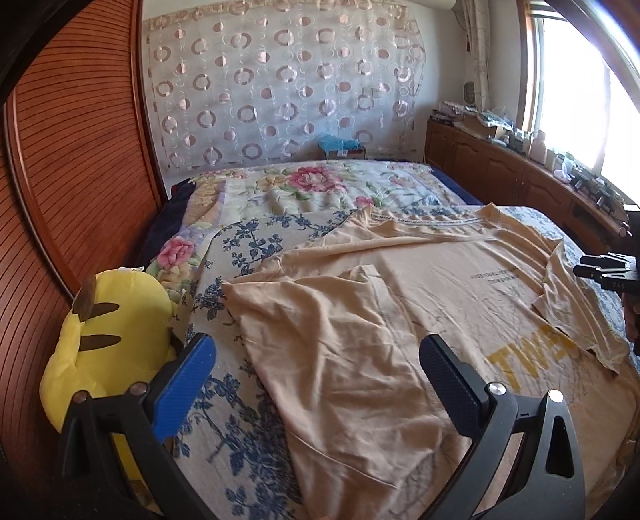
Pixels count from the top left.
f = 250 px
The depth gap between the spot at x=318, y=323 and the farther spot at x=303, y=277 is 4.6cm.
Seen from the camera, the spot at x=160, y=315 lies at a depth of 36.0cm.
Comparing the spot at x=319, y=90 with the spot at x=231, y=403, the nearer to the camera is the spot at x=231, y=403.
